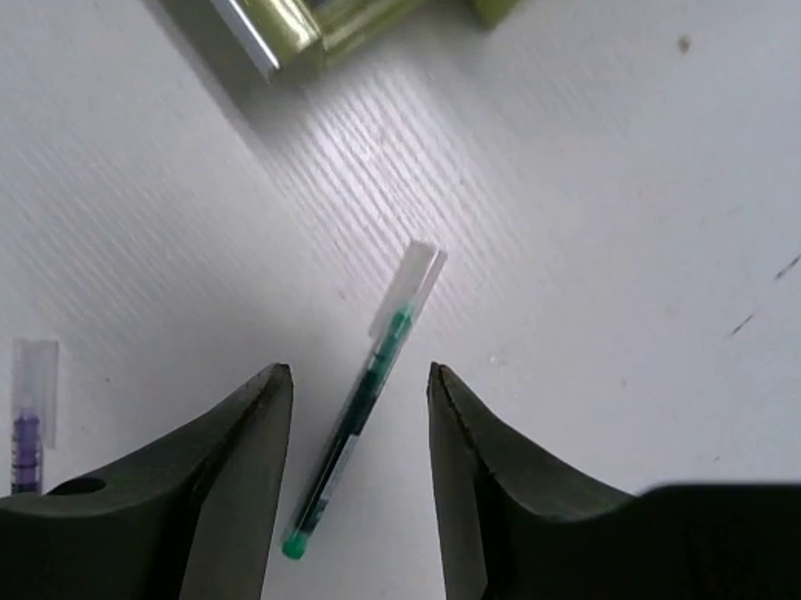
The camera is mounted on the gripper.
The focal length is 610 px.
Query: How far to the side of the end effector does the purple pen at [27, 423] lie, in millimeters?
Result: 133 mm to the left.
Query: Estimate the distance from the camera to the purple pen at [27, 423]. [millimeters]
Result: 232 mm.
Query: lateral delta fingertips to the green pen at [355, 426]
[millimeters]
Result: 6 mm to the left.
